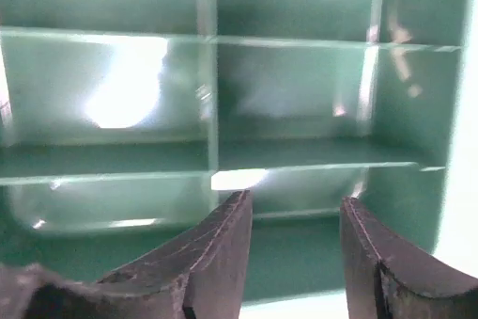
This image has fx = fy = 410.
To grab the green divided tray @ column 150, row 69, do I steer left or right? Left
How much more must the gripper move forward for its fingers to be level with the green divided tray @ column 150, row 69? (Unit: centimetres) 10.2 cm
